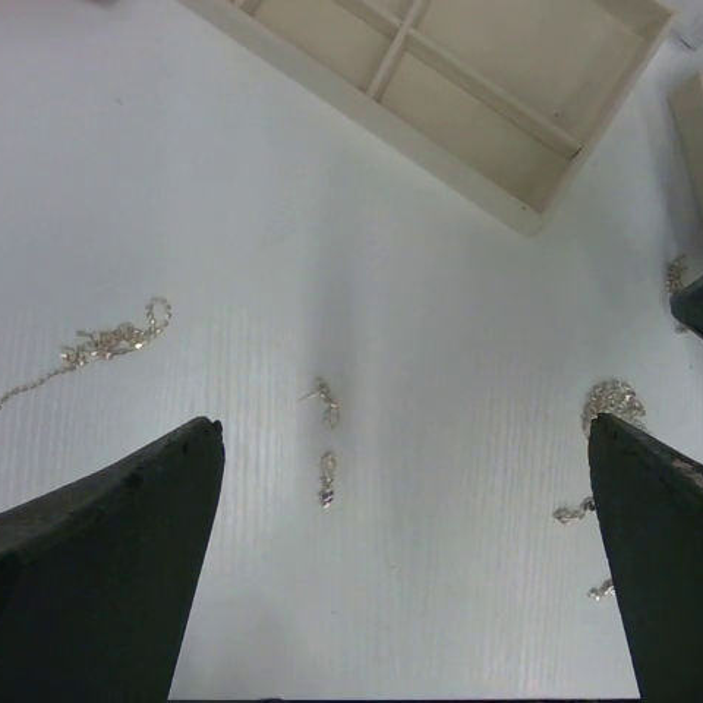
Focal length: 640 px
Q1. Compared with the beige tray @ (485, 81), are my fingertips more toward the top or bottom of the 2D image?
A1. Bottom

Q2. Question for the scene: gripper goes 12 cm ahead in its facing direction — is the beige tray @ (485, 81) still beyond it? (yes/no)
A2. Yes

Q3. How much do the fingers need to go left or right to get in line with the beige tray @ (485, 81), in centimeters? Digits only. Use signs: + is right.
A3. 4

